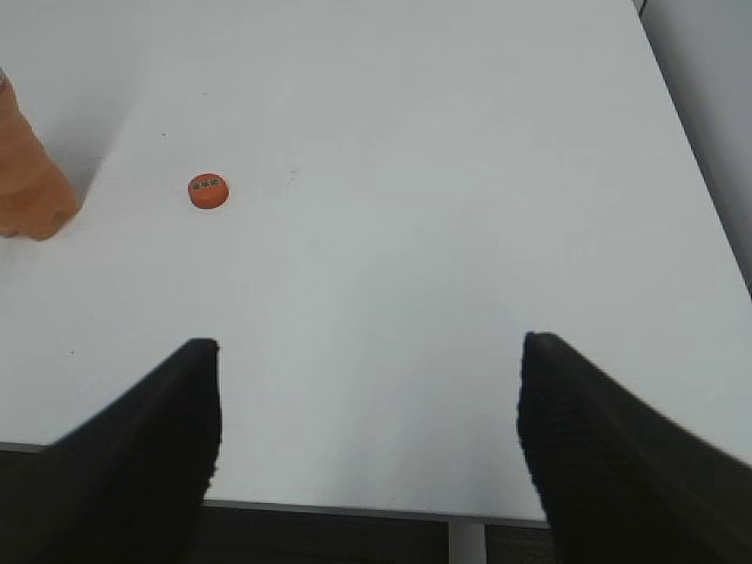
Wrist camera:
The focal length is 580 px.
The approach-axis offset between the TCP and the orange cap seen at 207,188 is 0.34 meters.
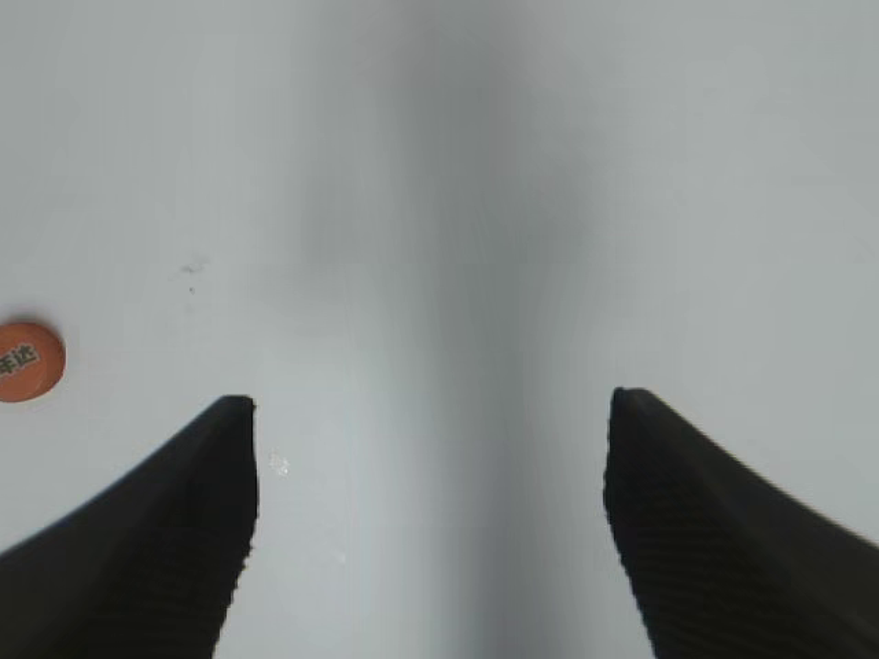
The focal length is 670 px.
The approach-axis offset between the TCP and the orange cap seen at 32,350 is 0.12 meters.
